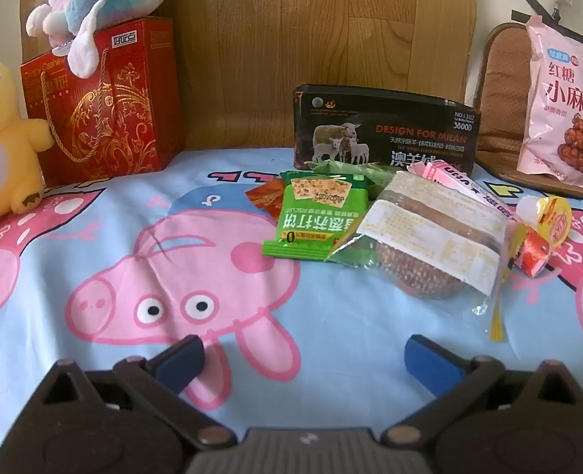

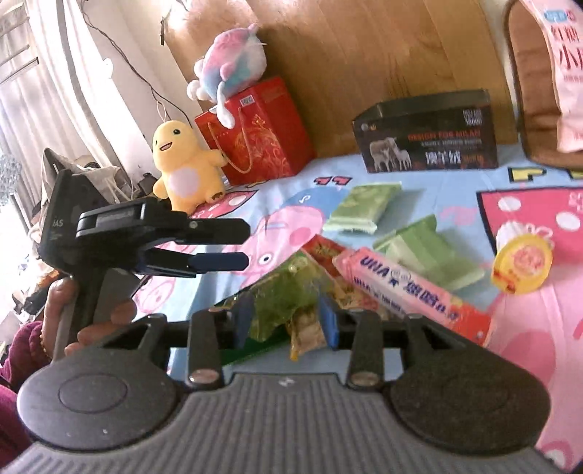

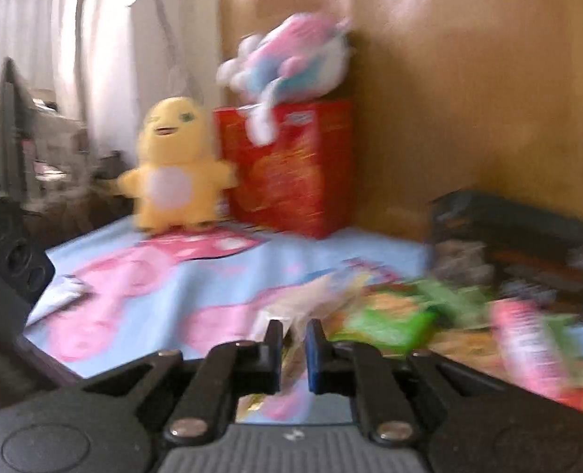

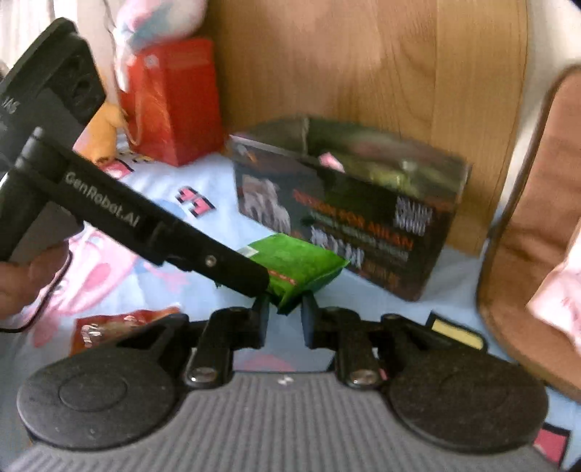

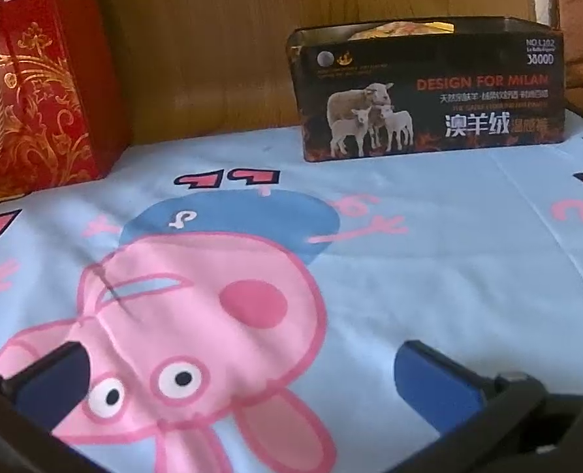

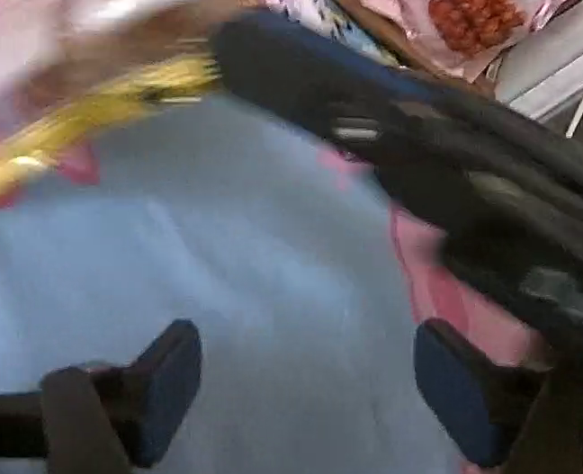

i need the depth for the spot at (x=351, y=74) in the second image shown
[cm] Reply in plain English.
The estimated depth of the spot at (x=351, y=74) in the second image shown from the camera is 41.3 cm.
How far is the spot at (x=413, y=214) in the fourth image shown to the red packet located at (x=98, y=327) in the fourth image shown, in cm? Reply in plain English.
The estimated distance from the red packet located at (x=98, y=327) in the fourth image shown to the spot at (x=413, y=214) in the fourth image shown is 22.5 cm.
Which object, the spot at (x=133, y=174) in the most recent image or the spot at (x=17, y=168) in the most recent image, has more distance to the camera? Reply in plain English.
Comparing how far the spot at (x=133, y=174) in the most recent image and the spot at (x=17, y=168) in the most recent image are from the camera, the farther is the spot at (x=133, y=174) in the most recent image.
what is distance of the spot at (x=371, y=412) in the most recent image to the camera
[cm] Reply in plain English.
The depth of the spot at (x=371, y=412) in the most recent image is 24.9 cm.
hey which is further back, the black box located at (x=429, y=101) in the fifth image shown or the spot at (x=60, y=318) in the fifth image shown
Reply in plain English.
Between the black box located at (x=429, y=101) in the fifth image shown and the spot at (x=60, y=318) in the fifth image shown, the one lying at greater depth is the black box located at (x=429, y=101) in the fifth image shown.
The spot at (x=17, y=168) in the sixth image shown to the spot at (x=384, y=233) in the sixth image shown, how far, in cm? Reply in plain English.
distance from the spot at (x=17, y=168) in the sixth image shown to the spot at (x=384, y=233) in the sixth image shown is roughly 21.4 cm
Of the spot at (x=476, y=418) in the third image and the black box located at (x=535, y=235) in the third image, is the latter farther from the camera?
Yes
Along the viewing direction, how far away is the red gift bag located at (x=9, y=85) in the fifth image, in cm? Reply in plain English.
From where the picture was taken, the red gift bag located at (x=9, y=85) in the fifth image is about 32.3 cm away.
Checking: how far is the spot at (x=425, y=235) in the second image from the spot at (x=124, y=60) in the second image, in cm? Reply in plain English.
Straight-line distance, the spot at (x=425, y=235) in the second image to the spot at (x=124, y=60) in the second image: 94.6 cm.
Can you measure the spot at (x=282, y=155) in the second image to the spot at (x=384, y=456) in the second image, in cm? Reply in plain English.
The segment joining the spot at (x=282, y=155) in the second image and the spot at (x=384, y=456) in the second image has a length of 50.2 cm.
